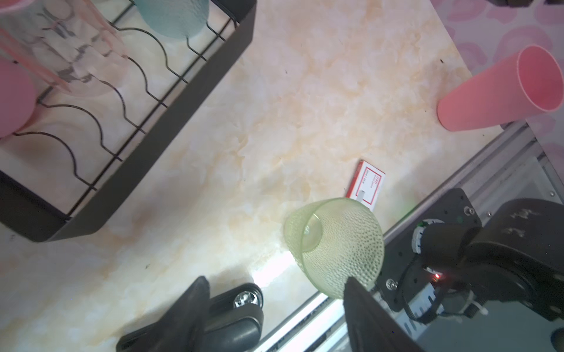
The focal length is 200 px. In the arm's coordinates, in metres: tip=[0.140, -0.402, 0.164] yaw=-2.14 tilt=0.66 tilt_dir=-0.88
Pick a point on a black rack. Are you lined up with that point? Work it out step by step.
Black rack: pixel (53, 224)
Spot straight below the gripper: (247, 239)
Error right in the picture ≈ -0.172 m
Error up in the picture ≈ 0.023 m
Picture right, in the arm's axes = (cos(yaw), sin(yaw)) = (cos(-2.14), sin(-2.14)) = (-0.539, -0.842)
Picture up, in the arm's axes = (-sin(yaw), cos(yaw)) = (0.842, -0.539)
Move = error right · picture right + error up · picture up = -0.172 · (-0.539, -0.842) + 0.023 · (0.842, -0.539) = (0.112, 0.132) m
Target = tip + move = (0.140, -0.402) + (0.112, 0.132) = (0.252, -0.270) m
Length of the move = √(0.112² + 0.132²) = 0.173 m
Lined up (within 0.02 m)? 0.173 ≥ 0.02, so no
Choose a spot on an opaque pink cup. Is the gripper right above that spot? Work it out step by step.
Opaque pink cup: pixel (473, 109)
Spot straight below the gripper: (247, 239)
Error right in the picture ≈ 0.311 m
Error up in the picture ≈ 0.166 m
Picture right, in the arm's axes = (cos(yaw), sin(yaw)) = (cos(-2.14), sin(-2.14)) = (-0.539, -0.842)
Picture up, in the arm's axes = (-sin(yaw), cos(yaw)) = (0.842, -0.539)
Move = error right · picture right + error up · picture up = 0.311 · (-0.539, -0.842) + 0.166 · (0.842, -0.539) = (-0.028, -0.351) m
Target = tip + move = (0.140, -0.402) + (-0.028, -0.351) = (0.112, -0.753) m
Length of the move = √((-0.028)² + (-0.351)²) = 0.352 m
Lined up (within 0.02 m)? 0.352 ≥ 0.02, so no
